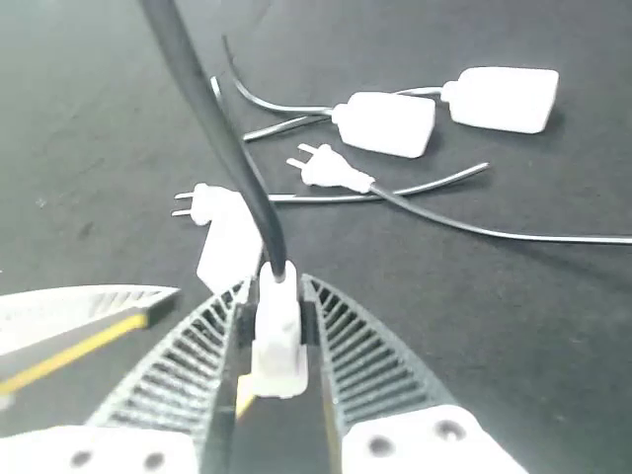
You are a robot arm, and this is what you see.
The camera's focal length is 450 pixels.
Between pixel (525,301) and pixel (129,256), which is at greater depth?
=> Pixel (129,256) sits farther back.
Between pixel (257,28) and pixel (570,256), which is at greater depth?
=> Pixel (257,28) sits farther back.
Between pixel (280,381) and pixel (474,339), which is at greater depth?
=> Pixel (474,339) sits farther back.
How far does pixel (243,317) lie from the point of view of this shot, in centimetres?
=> The camera is 11.3 cm from pixel (243,317).
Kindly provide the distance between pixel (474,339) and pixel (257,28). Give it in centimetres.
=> ~28.8 cm
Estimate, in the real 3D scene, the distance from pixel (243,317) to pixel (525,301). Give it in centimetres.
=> I'd say 14.7 cm.
